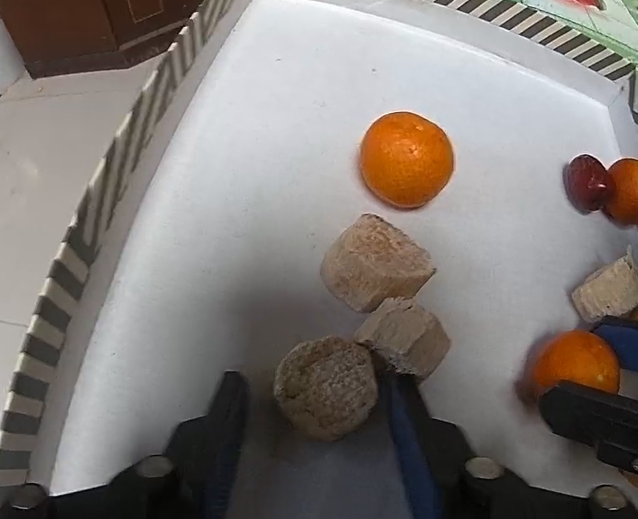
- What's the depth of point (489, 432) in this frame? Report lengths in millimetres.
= 131
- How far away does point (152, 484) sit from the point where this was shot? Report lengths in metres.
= 0.07
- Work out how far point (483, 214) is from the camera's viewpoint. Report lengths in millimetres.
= 167
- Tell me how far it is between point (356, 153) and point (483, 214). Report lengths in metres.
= 0.06
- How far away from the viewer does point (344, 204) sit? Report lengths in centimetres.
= 16
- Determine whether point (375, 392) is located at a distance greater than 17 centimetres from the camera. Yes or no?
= no
